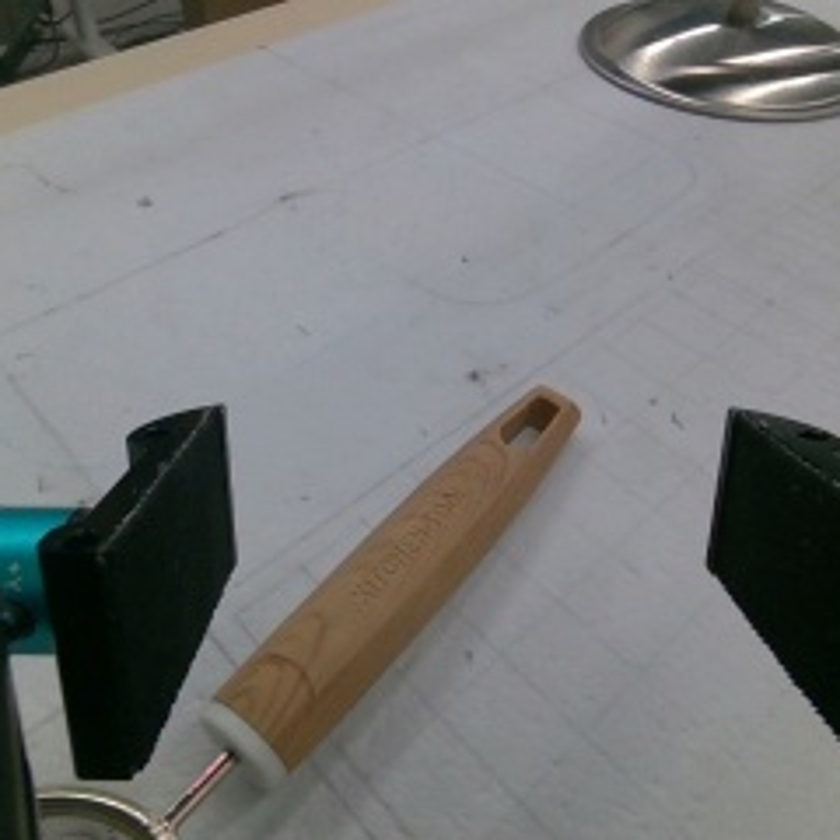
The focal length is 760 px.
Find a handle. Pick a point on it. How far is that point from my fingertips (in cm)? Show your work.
Where the fingertips would meet: pixel (464, 470), depth ≈ 11.4 cm
Handle: pixel (411, 568), depth ≈ 16.4 cm
Forward = object depth - fingertip depth = 16.4 - 11.4 = 5.0 cm
Right of the fingertips ≈ -0.7 cm
Down from the fingertips ≈ 2.5 cm
Total distance = sqrt(forward^2 + right^2 + down^2) = sqrt(5.0^2 + (-0.7)^2 + 2.5^2) = 5.6 cm
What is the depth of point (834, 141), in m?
0.327
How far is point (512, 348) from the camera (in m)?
0.238
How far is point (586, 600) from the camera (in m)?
0.179
